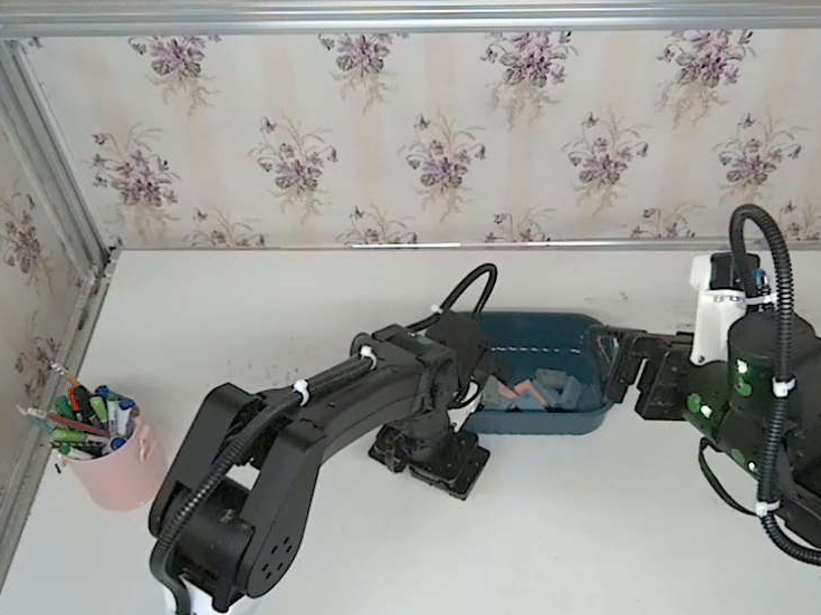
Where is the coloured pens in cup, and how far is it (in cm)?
(86, 422), 90.2 cm
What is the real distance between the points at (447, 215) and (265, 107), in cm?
30.4
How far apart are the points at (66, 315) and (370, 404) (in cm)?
72.5
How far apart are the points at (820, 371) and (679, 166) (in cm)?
70.4
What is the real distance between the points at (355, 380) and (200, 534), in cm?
16.7
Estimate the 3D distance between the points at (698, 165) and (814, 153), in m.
0.160
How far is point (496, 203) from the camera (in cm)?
120.5
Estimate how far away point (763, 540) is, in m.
0.546
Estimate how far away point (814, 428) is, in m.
0.544
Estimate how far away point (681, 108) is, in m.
1.106
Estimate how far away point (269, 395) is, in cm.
59.6
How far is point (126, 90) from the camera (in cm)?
104.5
